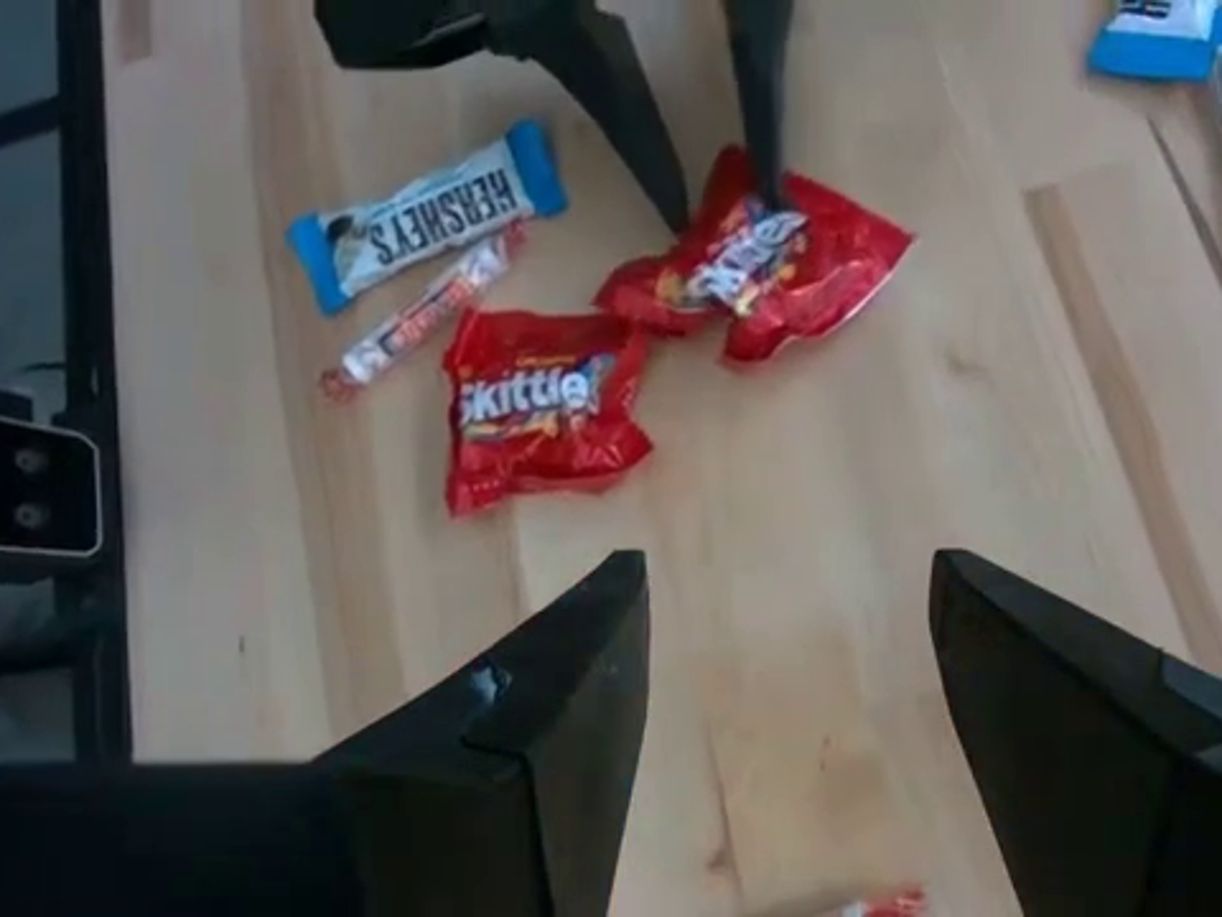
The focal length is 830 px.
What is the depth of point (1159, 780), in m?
0.061
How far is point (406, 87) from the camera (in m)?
0.304
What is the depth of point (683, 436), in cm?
25.5
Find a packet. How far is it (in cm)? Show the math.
Pixel: (357, 243)
Opposite edges: (307, 269), (551, 160)
Size in pixels = √((551 - 307)² + (269 - 160)²) = 267 px
Real size ≈ 9.2 cm
Distance = focal length · real size / size in pixels = 830 · 9.2 / 267 = 28.6 cm
